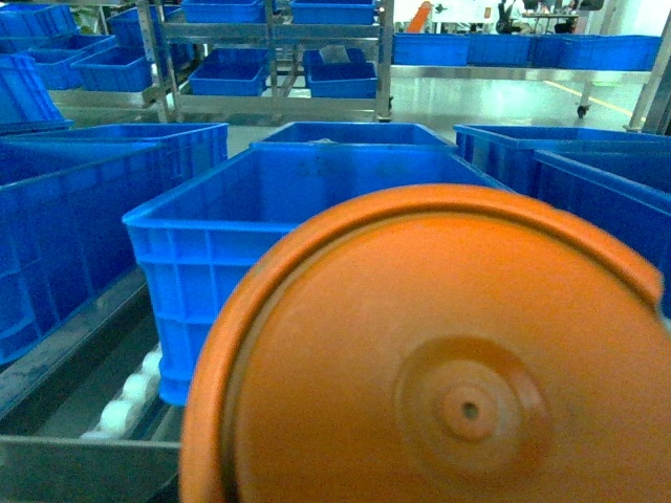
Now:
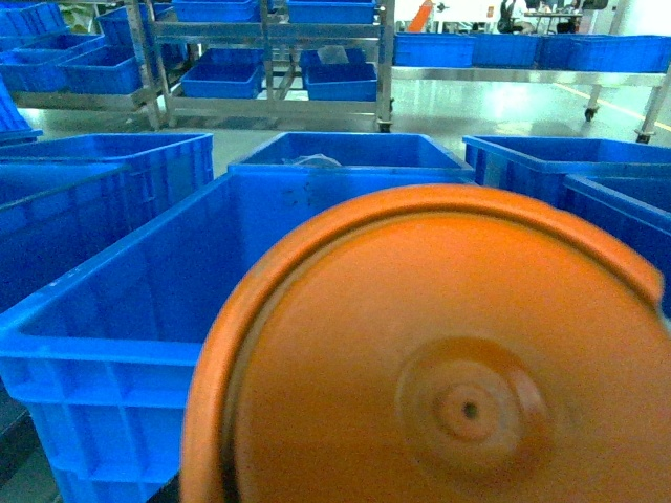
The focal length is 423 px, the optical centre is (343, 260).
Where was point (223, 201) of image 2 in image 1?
[249, 169]
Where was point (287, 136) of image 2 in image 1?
[296, 125]
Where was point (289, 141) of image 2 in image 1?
[298, 129]
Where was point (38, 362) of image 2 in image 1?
[159, 234]
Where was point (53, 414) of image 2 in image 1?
[162, 275]
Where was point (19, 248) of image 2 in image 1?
[92, 200]
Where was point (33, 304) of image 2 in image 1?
[144, 208]
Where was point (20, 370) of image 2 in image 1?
[146, 242]
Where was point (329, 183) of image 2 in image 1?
[336, 157]
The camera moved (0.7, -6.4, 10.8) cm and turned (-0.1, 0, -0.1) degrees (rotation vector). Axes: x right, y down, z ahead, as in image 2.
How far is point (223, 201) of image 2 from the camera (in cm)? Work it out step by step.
In image 1: (249, 169)
Lens distortion: small
With the camera's turn undone = (249, 169) rotated by (0.1, 0, 0.1) degrees = (249, 168)
Disparity in y = 168 - 201 = -33 px
Pixels from centre = 168 - 260 = -92 px
Depth = (focal length × move down - pixels from centre × move ahead) / disparity = (423 × (-6.4) - (-92) × 10.8) / (-33) = (-2707.2 - (-993.6)) / (-33) = -1713.6 / (-33) = 51.9 cm
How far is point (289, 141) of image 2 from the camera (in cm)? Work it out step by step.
In image 1: (298, 129)
Lens distortion: small
With the camera's turn undone = (298, 129) rotated by (0.1, 0, 0.1) degrees = (298, 128)
Disparity in y = 128 - 141 = -13 px
Pixels from centre = 128 - 260 = -132 px
Depth = (focal length × move down - pixels from centre × move ahead) / disparity = (423 × (-6.4) - (-132) × 10.8) / (-13) = (-2707.2 - (-1425.6)) / (-13) = -1281.6 / (-13) = 98.6 cm
